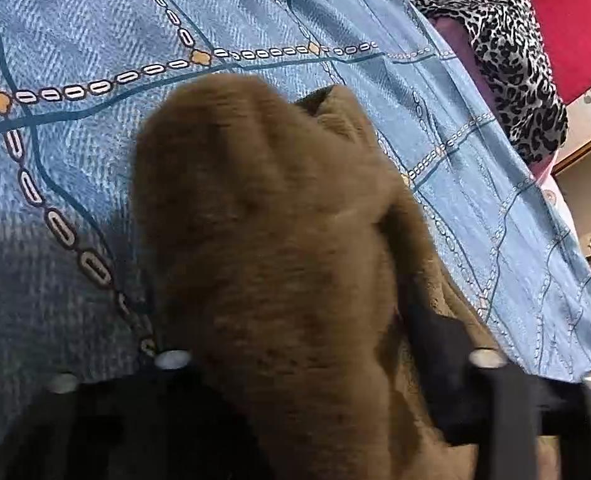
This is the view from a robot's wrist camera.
<question>How far does the point at (x=448, y=130) lie from the point of view of this shot? Give it in cm.</question>
<answer>Close to 44.6 centimeters.</answer>
<question>From where the camera stands, is the point at (x=182, y=207) or the point at (x=509, y=450) closer?</question>
<answer>It looks like the point at (x=509, y=450) is nearer.</answer>
<question>Of the two, the point at (x=296, y=45) and the point at (x=257, y=298), which one is farther back?</question>
<answer>The point at (x=296, y=45), by depth.</answer>
<question>Tell me how far into the scene the point at (x=77, y=180) sits, measured from the camera. Give it in cm.</question>
<answer>I'd estimate 12.1 centimeters.</answer>
<question>Say the depth of the point at (x=572, y=157). Give it in cm.</question>
<answer>328.6 centimeters.</answer>
